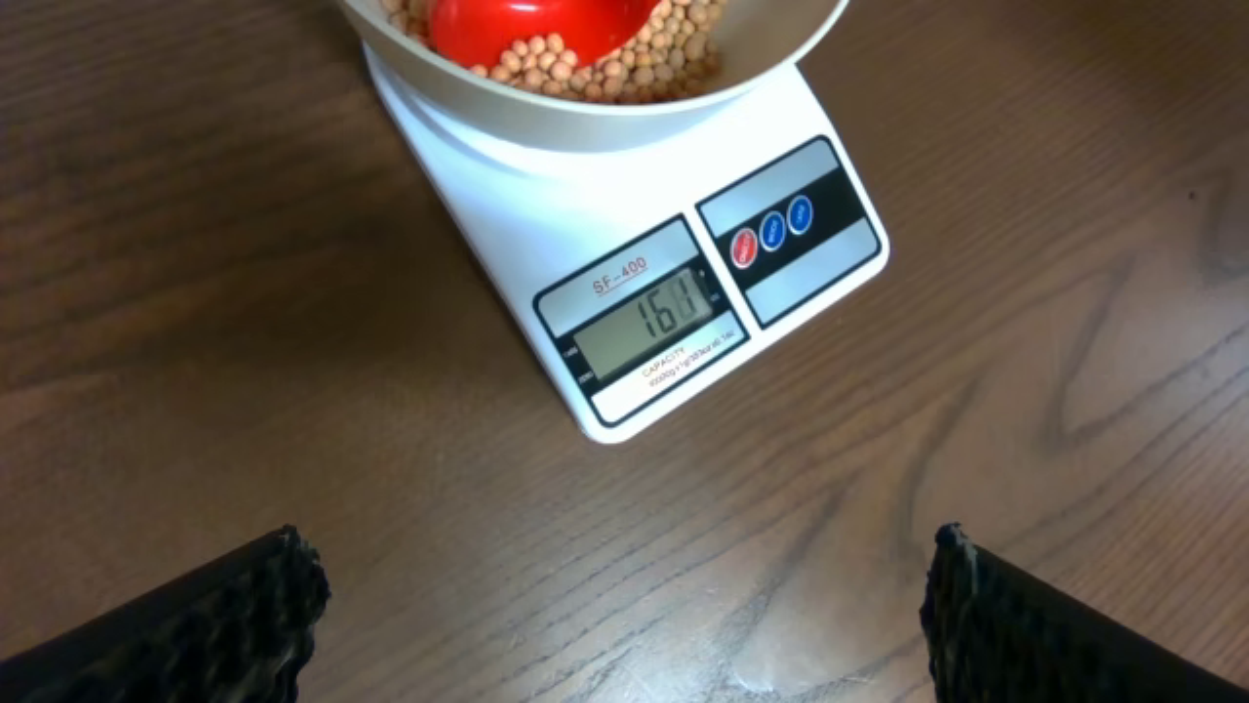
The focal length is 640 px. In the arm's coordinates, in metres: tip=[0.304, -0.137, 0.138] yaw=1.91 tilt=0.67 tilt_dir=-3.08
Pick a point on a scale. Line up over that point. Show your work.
Scale: pixel (666, 250)
Where the gripper would land: (540, 512)
Gap right in the picture ≈ 0.042 m
Gap up in the picture ≈ 0.097 m
Picture right, in the arm's axes = (cos(yaw), sin(yaw)) = (cos(1.91), sin(1.91)) = (-0.333, 0.943)
Picture up, in the arm's axes = (-sin(yaw), cos(yaw)) = (-0.943, -0.333)
Move = gap right × picture right + gap up × picture up = 0.042 × (-0.333, 0.943) + 0.097 × (-0.943, -0.333) = (-0.105, 0.007) m
New position = tip + move = (0.304, -0.137) + (-0.105, 0.007) = (0.199, -0.130) m
Distance to move = √((-0.105)² + 0.007²) = 0.105 m
Lined up before moving (within 0.02 m)? 0.105 ≥ 0.02, so no
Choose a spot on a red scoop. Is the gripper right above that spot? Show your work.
Red scoop: pixel (596, 32)
Where the gripper would land: (540, 512)
Gap right in the picture ≈ 0.008 m
Gap up in the picture ≈ 0.160 m
Picture right, in the arm's axes = (cos(yaw), sin(yaw)) = (cos(1.91), sin(1.91)) = (-0.333, 0.943)
Picture up, in the arm's axes = (-sin(yaw), cos(yaw)) = (-0.943, -0.333)
Move = gap right × picture right + gap up × picture up = 0.008 × (-0.333, 0.943) + 0.160 × (-0.943, -0.333) = (-0.154, -0.046) m
New position = tip + move = (0.304, -0.137) + (-0.154, -0.046) = (0.150, -0.183) m
Distance to move = √((-0.154)² + (-0.046)²) = 0.161 m
Lined up (within 0.02 m)? 0.161 ≥ 0.02, so no
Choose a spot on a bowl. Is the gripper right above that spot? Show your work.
Bowl: pixel (769, 30)
Where the gripper would land: (540, 512)
Gap right in the picture ≈ 0.054 m
Gap up in the picture ≈ 0.145 m
Picture right, in the arm's axes = (cos(yaw), sin(yaw)) = (cos(1.91), sin(1.91)) = (-0.333, 0.943)
Picture up, in the arm's axes = (-sin(yaw), cos(yaw)) = (-0.943, -0.333)
Move = gap right × picture right + gap up × picture up = 0.054 × (-0.333, 0.943) + 0.145 × (-0.943, -0.333) = (-0.155, 0.003) m
New position = tip + move = (0.304, -0.137) + (-0.155, 0.003) = (0.149, -0.134) m
Distance to move = √((-0.155)² + 0.003²) = 0.155 m
Lined up (within 0.02 m)? 0.155 ≥ 0.02, so no
